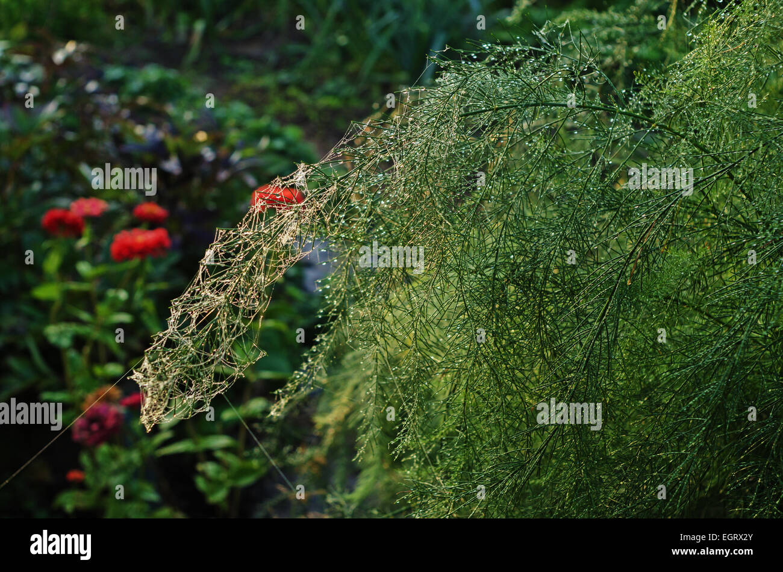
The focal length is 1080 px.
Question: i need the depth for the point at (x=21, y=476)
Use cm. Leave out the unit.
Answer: 130

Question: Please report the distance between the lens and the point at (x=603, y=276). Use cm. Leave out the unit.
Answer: 79

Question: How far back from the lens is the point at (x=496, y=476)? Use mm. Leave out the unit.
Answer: 797

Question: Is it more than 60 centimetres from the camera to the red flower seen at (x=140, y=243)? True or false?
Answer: True.

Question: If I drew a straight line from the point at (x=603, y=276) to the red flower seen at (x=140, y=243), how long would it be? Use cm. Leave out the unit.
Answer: 64

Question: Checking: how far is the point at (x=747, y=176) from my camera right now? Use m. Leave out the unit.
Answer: 0.79

